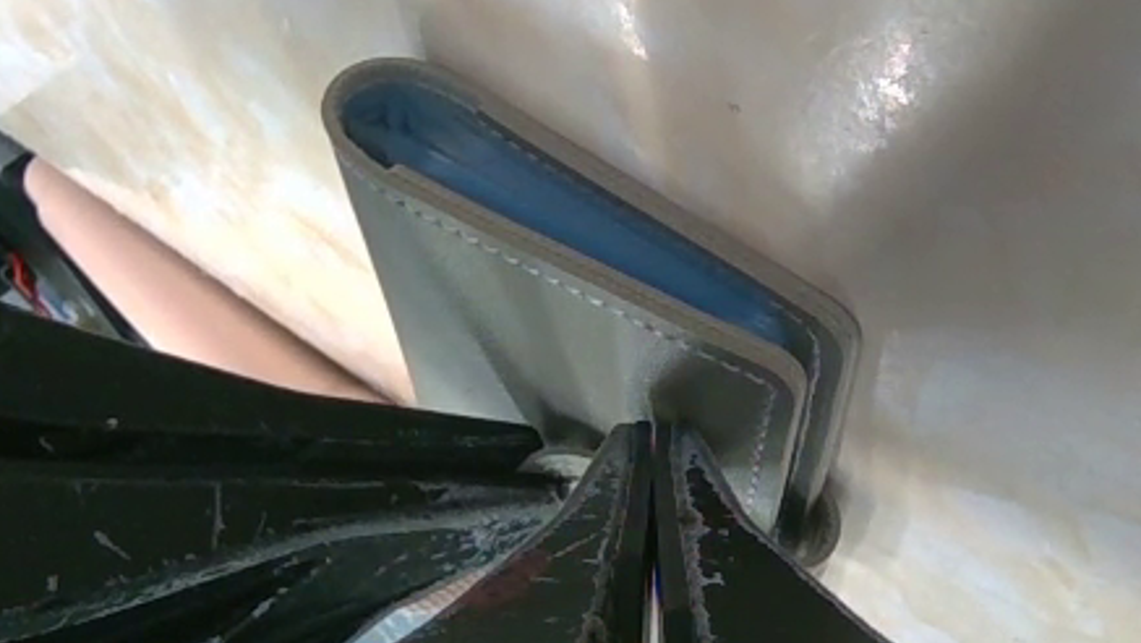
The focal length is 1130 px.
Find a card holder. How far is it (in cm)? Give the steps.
Position in the image: (583, 312)
Edge pixels: (349, 185), (826, 470)
Apparent span = √((826 - 349)² + (470 - 185)²) = 556 px
True span ≈ 7.2 cm
Distance = focal length · true span / apparent span = 1130 · 7.2 / 556 = 14.6 cm
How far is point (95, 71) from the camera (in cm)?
26.1
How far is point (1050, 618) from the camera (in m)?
0.145
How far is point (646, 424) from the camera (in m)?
0.142
